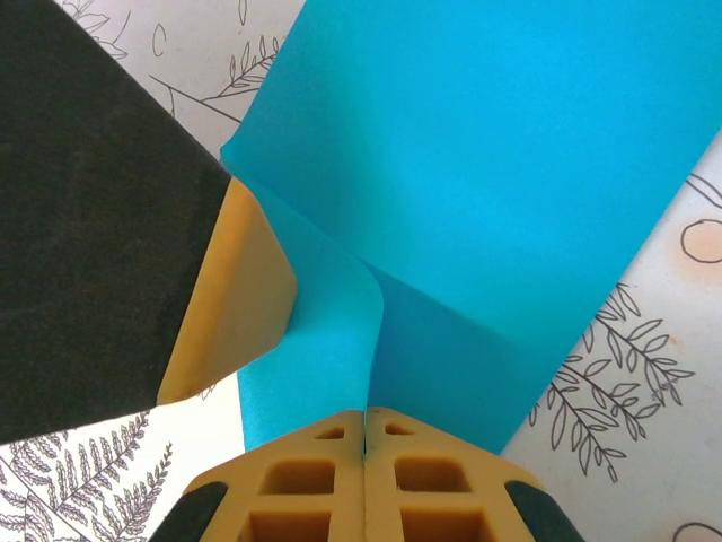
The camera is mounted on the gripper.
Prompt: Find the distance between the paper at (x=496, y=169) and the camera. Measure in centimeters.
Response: Approx. 9.1 cm.

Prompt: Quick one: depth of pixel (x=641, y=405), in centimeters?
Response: Approx. 7.9 cm.

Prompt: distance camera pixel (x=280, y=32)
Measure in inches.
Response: Approx. 4.7 in.

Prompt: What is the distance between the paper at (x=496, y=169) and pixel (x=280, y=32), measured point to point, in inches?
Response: Approx. 2.8 in.

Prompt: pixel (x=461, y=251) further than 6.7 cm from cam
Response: Yes.

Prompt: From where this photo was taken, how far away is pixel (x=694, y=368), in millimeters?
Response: Approx. 77 mm.

